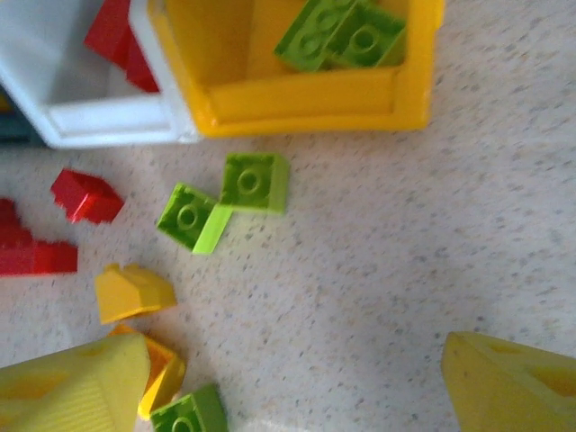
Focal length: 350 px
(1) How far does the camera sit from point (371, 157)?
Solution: I'd say 0.192m.
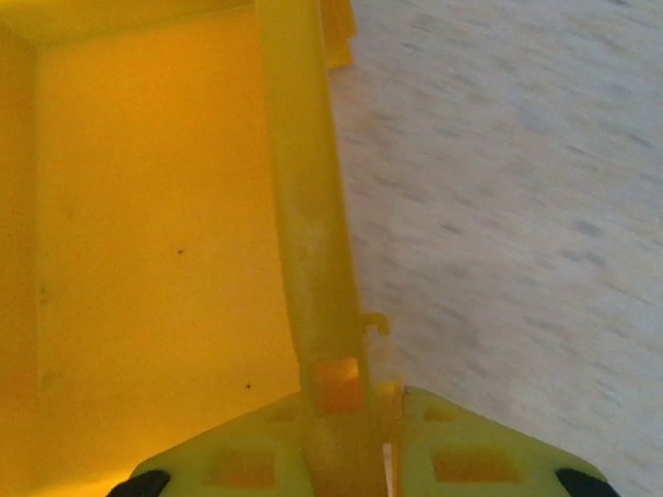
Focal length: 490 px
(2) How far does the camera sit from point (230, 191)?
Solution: I'd say 0.149m.
